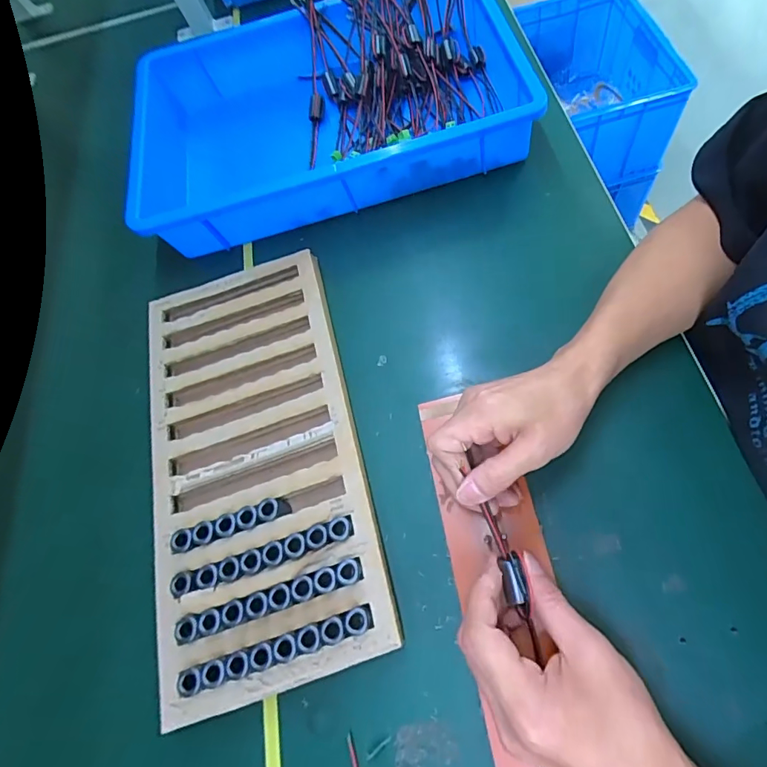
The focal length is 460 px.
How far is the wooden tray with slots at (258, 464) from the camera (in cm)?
40.4
